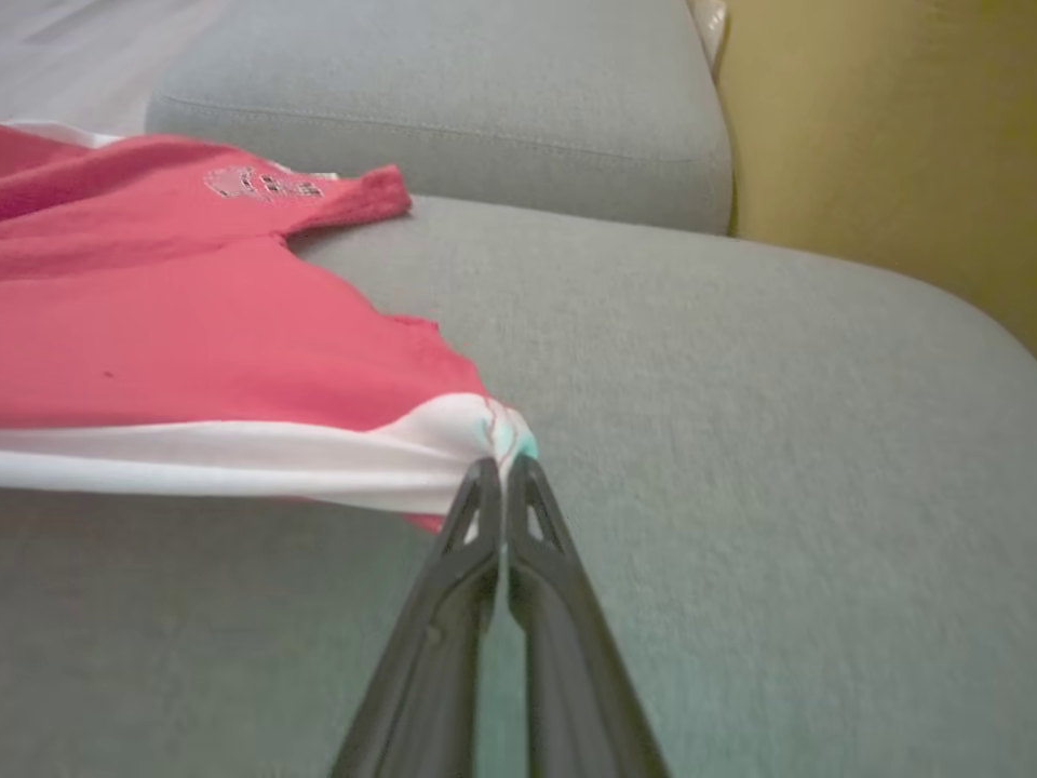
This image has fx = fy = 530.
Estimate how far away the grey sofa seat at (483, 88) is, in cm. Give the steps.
True size: about 50.3 cm
Opposite edges: (185, 50), (723, 119)
Size in the image = sqrt((723 - 185)^2 + (119 - 50)^2) = 542 px
Depth = focal length * true size / size in the image = 530 * 50.3 / 542 = 49.2 cm
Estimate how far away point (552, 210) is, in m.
0.46
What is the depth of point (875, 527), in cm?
20.1
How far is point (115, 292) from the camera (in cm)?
20.8
